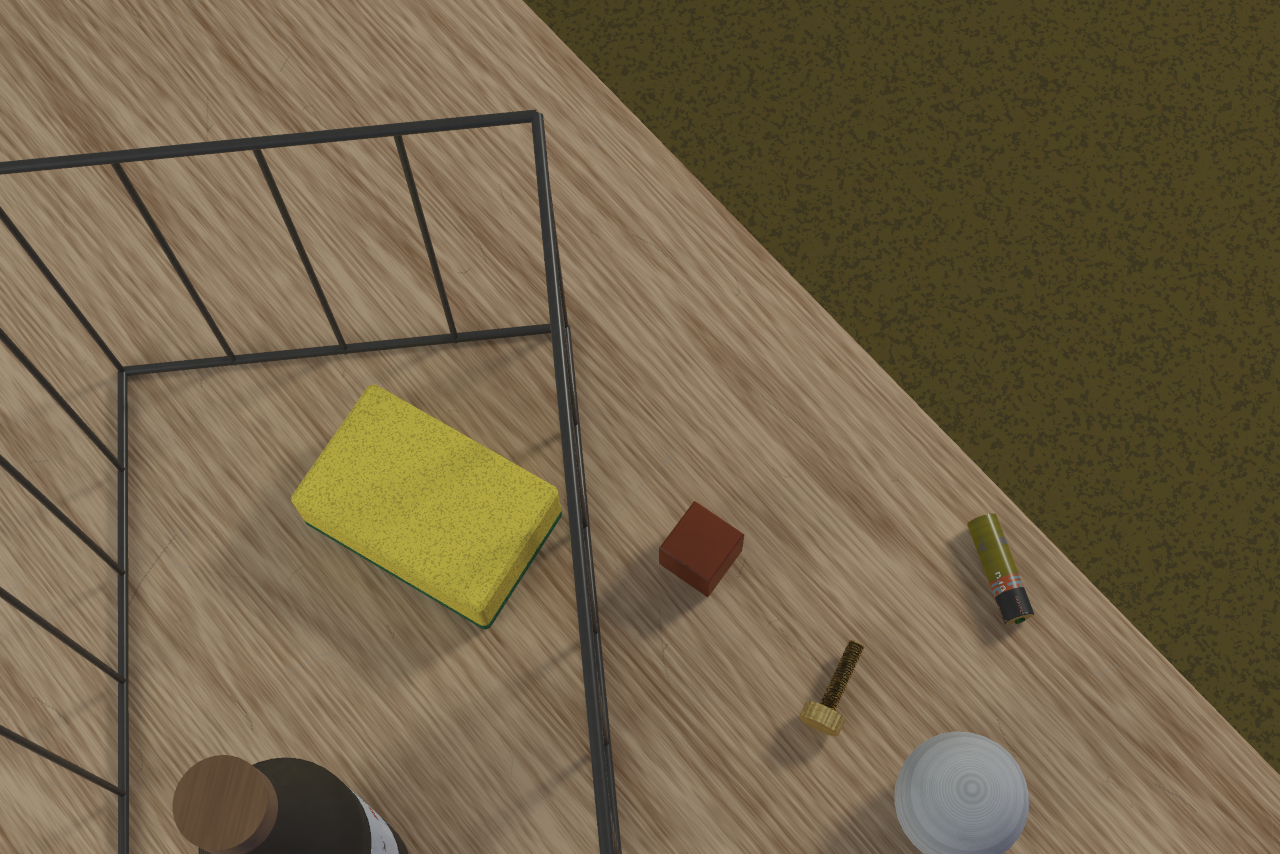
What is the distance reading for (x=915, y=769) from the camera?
0.746m

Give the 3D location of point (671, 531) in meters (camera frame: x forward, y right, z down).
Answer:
(0.801, 0.014, 0.047)

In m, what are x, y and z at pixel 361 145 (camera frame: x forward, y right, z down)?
(0.903, -0.142, -0.144)

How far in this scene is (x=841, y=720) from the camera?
0.784 metres

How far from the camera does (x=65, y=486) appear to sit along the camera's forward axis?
84.2cm

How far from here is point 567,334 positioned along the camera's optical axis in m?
0.859

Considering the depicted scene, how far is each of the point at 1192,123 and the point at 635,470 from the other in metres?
1.322

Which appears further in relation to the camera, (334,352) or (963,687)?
(334,352)

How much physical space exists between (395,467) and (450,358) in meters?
0.079

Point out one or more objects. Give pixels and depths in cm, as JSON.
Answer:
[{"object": "ball", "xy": [961, 796], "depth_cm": 73.0}, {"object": "sponge", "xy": [428, 505], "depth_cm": 79.8}]

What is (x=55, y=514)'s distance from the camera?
2.399ft

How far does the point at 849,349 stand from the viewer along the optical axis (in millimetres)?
860

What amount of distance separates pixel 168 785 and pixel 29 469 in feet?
0.559

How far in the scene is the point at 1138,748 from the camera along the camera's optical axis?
792mm

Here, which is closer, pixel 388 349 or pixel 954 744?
pixel 954 744

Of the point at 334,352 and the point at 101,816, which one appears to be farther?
the point at 334,352

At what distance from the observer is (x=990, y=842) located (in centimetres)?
73.3

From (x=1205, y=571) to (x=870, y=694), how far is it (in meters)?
1.082
